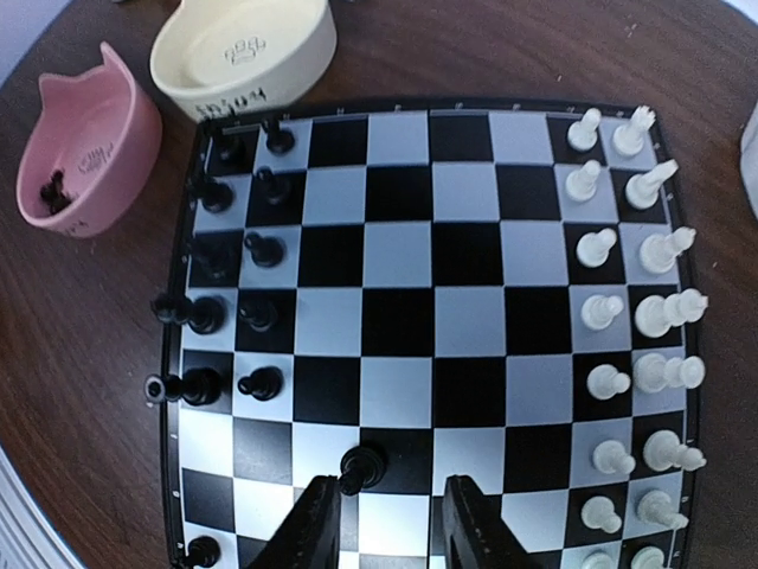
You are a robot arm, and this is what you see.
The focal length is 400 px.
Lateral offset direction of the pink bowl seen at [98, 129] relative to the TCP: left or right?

left

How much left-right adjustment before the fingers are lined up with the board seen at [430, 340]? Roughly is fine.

right by 0.02 metres

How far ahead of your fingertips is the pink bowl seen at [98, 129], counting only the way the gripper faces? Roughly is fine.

0.21 metres

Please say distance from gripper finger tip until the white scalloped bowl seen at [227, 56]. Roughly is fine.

0.28 metres

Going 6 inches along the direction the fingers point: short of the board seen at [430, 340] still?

nope

